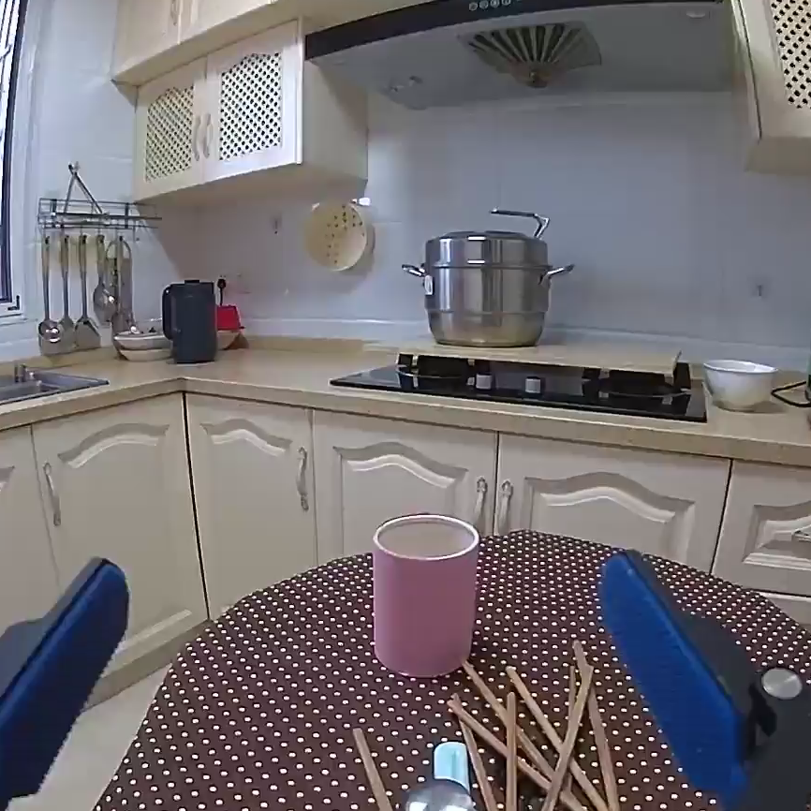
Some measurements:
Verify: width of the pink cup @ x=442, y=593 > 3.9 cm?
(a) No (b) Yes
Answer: (b)
